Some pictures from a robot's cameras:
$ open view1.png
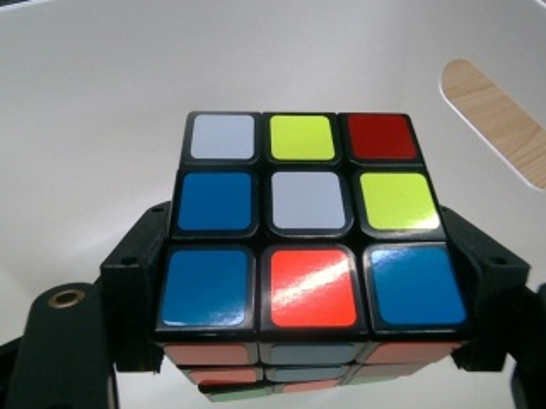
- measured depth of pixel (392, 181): 8.9 cm.
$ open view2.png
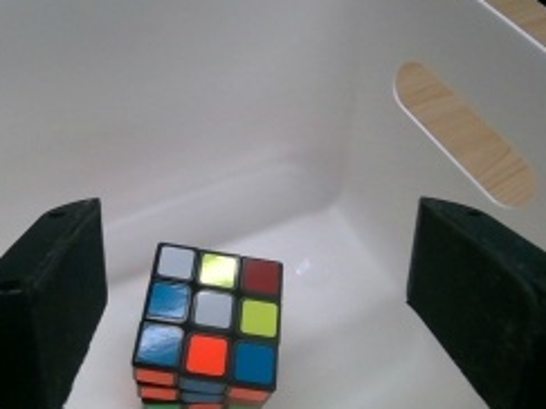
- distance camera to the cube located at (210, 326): 19.3 cm.
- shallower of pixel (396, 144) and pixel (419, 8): Pixel (419, 8).
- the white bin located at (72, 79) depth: 19.3 cm.
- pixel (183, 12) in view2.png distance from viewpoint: 20.1 cm.
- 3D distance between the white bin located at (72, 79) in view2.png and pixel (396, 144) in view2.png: 16.2 cm.
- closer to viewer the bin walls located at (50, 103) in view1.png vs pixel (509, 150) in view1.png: The bin walls located at (50, 103) in view1.png.
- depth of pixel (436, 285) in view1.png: 7.5 cm.
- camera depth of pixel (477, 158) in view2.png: 37.0 cm.
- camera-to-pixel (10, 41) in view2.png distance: 16.6 cm.
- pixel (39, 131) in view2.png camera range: 20.1 cm.
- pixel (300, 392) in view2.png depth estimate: 24.4 cm.
